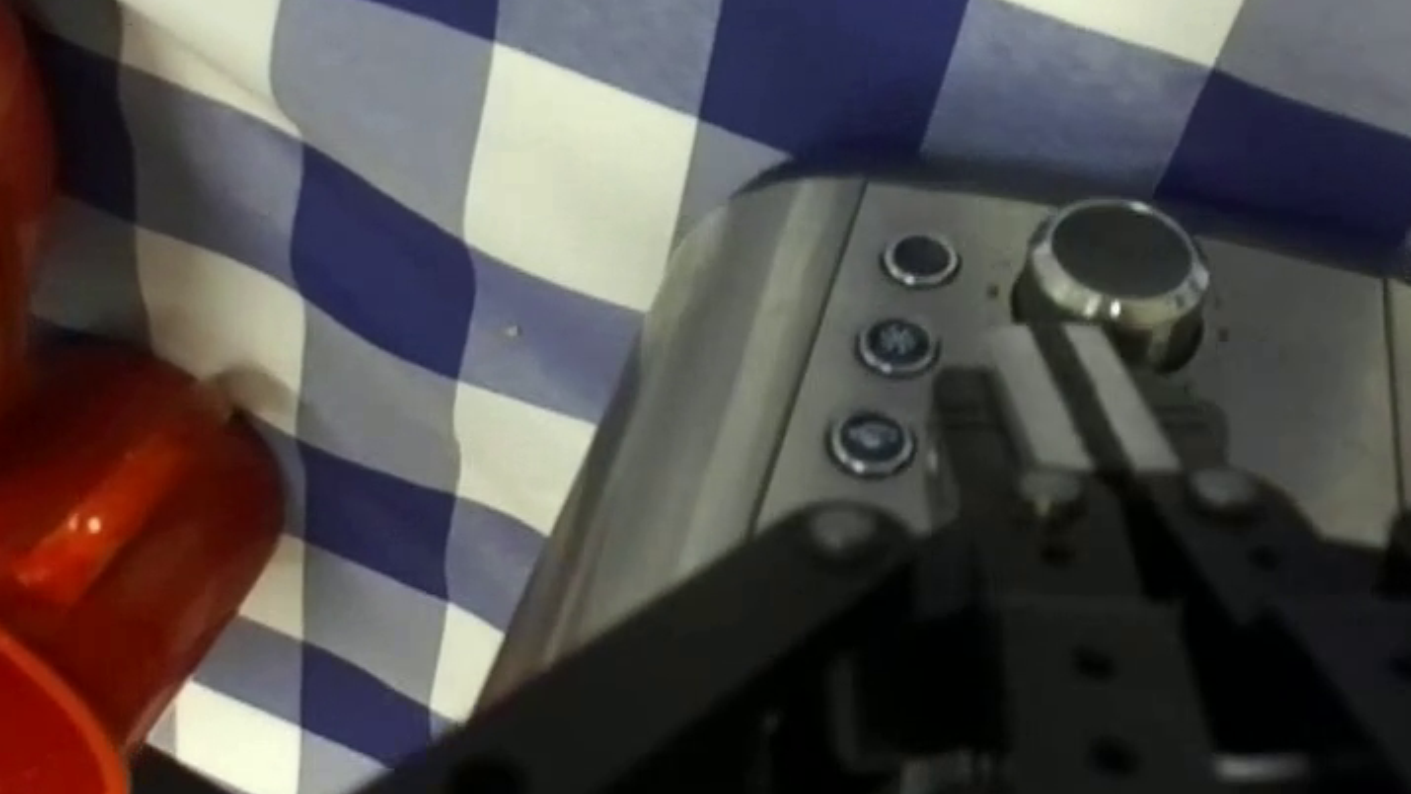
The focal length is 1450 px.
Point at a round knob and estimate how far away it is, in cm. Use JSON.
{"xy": [1119, 267], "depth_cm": 20.0}
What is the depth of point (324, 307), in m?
0.32
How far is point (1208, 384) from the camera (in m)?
0.20
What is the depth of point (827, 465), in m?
0.19
